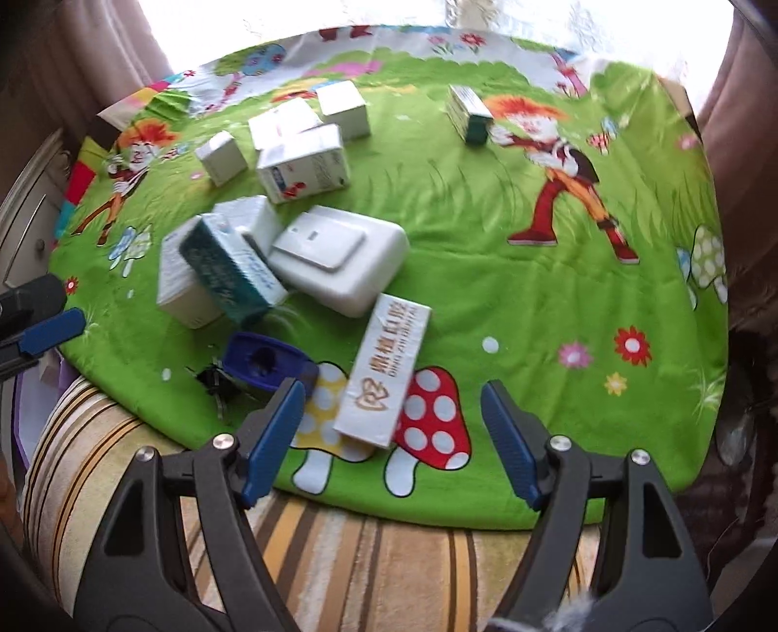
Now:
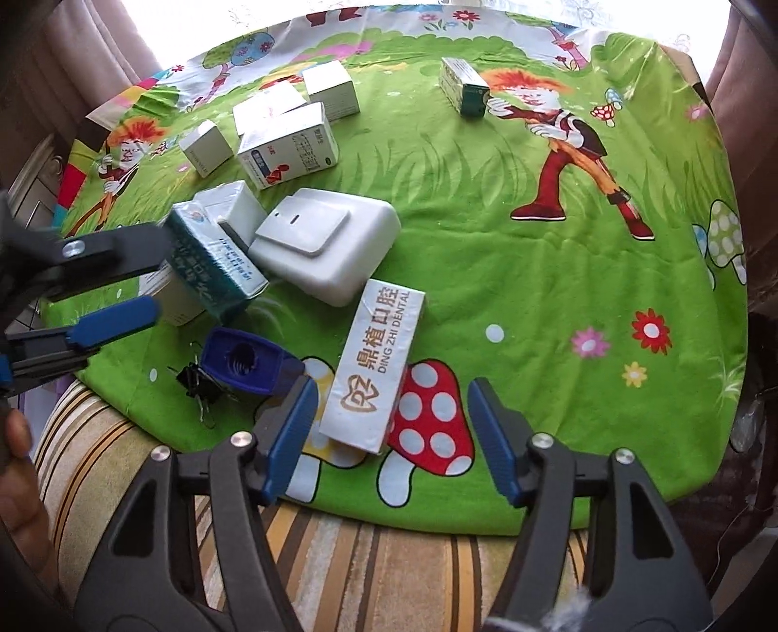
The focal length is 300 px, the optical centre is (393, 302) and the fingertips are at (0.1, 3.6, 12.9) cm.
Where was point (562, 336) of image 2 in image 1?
[551, 349]
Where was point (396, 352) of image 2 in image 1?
[405, 359]
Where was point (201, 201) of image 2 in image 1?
[223, 212]
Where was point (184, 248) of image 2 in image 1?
[210, 256]
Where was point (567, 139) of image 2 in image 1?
[563, 167]
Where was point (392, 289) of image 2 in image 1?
[401, 303]
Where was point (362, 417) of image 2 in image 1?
[374, 415]
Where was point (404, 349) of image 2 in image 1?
[412, 356]
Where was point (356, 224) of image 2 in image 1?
[371, 245]
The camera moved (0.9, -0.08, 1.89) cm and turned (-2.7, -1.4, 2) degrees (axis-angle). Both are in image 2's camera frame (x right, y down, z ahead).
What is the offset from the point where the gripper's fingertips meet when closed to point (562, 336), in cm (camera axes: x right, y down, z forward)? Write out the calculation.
Same point in image 1: (551, 349)
Lens distortion: too large to triangulate
Depth by eye ≈ 14.0 cm
Right of the camera ≈ 9.0 cm
Down from the camera ≈ 1.8 cm
From the fingertips = (right, down, depth) - fingertips = (9.0, 1.8, 14.0) - (0.1, 3.6, 12.9) = (8.9, -1.8, 1.1) cm
Is that point where the fingertips would close? no
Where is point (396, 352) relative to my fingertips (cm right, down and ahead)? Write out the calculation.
Same point in image 1: (405, 359)
Lens distortion: small
With the camera's turn undone = (405, 359) rotated by (2.7, 1.4, -2) degrees = (414, 344)
Parallax in x = 414 - 396 = 18 px
Pixels from centre = 414 - 393 = 21 px
Depth = (focal length · move right - pixels from centre · move ahead) / parallax = (300 · 0.9 - 21 · 1.89) / 18 = (270 - 39.69) / 18 = 230.31 / 18 = 12.8 cm
Right of the camera = (x - centre x) · depth / focal length = (396 - 393) · 12.8 / 300 = 0.1 cm
Down from the camera = (y - centre y) · depth / focal length = (352 - 302) · 12.8 / 300 = 2.1 cm
From the fingertips = (right, down, depth) - fingertips = (0.1, 2.1, 12.8) - (0.1, 3.6, 12.9) = (0.0, -1.5, -0.1) cm
Is that point where the fingertips would close? maybe
